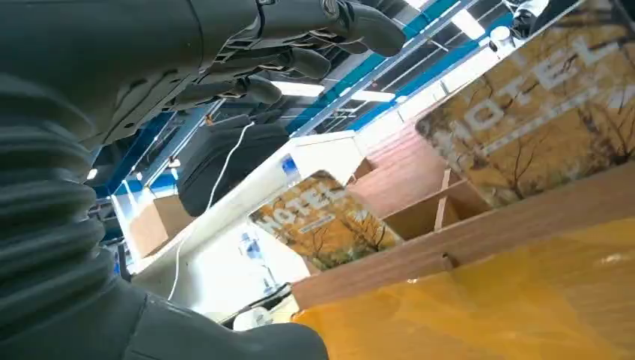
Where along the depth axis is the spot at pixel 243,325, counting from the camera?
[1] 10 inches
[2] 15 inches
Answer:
[2] 15 inches
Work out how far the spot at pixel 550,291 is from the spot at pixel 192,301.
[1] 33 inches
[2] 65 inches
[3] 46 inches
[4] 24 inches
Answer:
[3] 46 inches
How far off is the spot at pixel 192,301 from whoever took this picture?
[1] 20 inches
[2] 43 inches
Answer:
[2] 43 inches
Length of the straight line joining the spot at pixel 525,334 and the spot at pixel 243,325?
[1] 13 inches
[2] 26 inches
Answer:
[1] 13 inches
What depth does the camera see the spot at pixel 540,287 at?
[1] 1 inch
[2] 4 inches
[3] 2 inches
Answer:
[2] 4 inches
